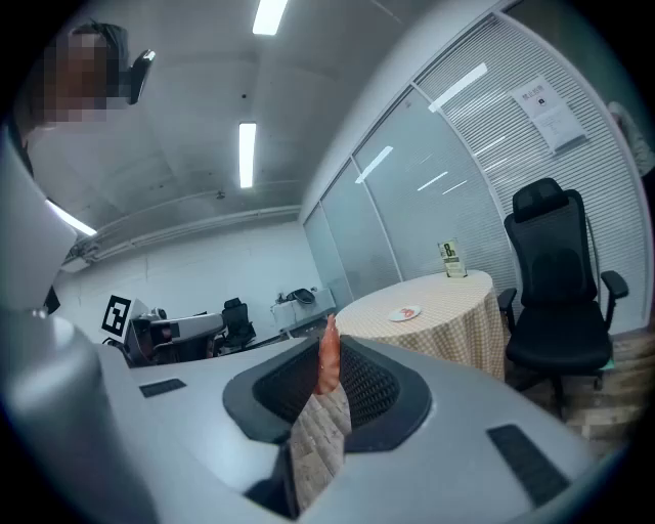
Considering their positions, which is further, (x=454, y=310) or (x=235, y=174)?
(x=235, y=174)

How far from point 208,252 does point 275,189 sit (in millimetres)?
2029

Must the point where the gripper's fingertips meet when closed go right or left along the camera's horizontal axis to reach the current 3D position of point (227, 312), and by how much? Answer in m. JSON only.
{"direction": "left", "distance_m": 1.884}

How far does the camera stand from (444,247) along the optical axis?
2.910 feet

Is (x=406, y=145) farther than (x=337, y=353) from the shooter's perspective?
Yes

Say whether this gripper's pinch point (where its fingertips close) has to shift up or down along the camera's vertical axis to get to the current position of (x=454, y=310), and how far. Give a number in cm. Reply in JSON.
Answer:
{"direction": "down", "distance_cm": 13.7}

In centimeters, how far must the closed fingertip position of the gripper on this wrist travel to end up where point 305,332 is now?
327.0

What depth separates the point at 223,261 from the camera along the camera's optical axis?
2925mm

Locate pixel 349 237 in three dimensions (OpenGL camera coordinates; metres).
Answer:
(0.300, 0.341, -2.260)

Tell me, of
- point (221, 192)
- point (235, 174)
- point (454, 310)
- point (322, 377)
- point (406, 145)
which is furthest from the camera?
point (235, 174)

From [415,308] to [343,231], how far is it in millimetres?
1842

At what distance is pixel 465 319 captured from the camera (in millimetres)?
427

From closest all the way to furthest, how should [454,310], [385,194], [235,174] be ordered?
[454,310]
[385,194]
[235,174]

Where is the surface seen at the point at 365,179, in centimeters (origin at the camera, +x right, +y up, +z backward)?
(44.0, 97.8, -171.0)

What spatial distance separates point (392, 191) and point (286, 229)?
270.6 centimetres

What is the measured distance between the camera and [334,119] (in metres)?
1.806

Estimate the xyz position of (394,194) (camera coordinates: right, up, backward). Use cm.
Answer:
(66.9, 67.7, -144.8)

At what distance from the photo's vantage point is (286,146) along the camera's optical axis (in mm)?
2529

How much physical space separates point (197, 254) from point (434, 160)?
4.154 metres

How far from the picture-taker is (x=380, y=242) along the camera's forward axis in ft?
5.844

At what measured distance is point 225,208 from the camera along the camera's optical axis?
3.073 m

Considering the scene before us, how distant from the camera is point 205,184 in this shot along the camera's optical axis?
2497 mm

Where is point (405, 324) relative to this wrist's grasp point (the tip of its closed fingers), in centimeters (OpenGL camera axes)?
(31.4, -20.4, -45.3)

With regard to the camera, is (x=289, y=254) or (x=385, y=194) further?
(x=289, y=254)

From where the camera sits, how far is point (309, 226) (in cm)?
334.8

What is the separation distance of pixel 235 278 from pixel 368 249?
2702 millimetres

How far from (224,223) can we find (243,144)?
177.1 cm
